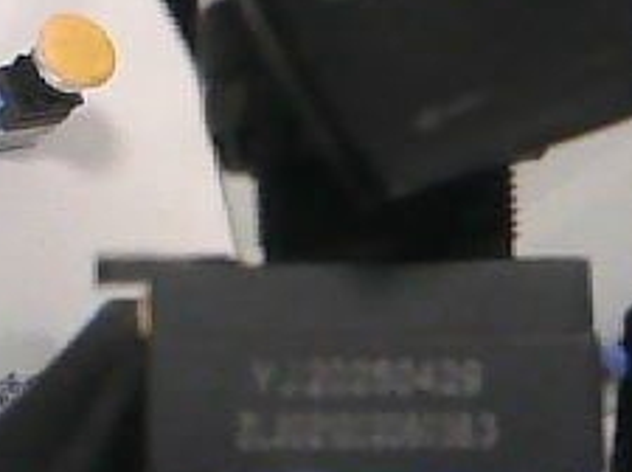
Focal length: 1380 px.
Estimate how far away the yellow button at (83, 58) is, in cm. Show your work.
Actual size ~ 3.7 cm
Opposite edges: (47, 22), (105, 80)
Size in the image = sqrt((105 - 47)**2 + (80 - 22)**2) = 82 px
Depth = focal length * actual size / size in the image = 1380 * 3.7 / 82 = 62.3 cm
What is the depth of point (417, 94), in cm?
8.6
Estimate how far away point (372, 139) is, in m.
0.086
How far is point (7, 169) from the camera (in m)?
0.671
